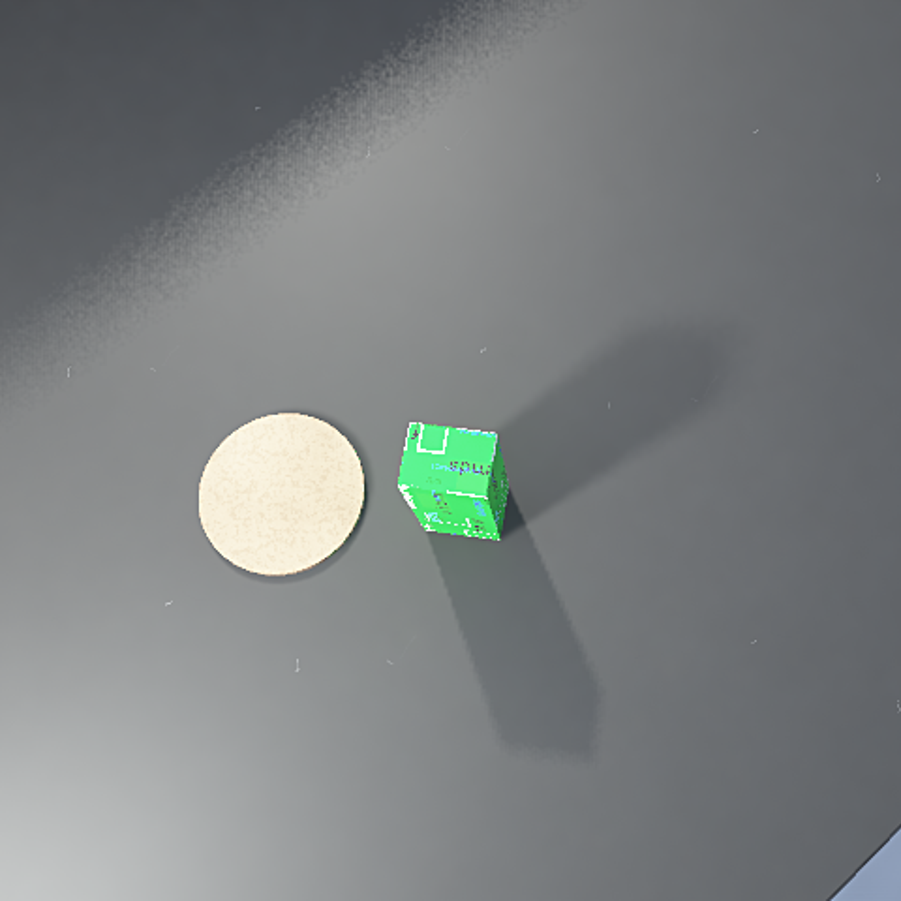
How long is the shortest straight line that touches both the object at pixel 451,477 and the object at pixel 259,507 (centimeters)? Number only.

3.6

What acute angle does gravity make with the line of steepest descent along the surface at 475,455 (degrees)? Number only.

90

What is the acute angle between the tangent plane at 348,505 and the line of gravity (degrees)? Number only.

89

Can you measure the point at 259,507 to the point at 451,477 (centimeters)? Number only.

14.4

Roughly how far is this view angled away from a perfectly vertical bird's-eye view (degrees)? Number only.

18

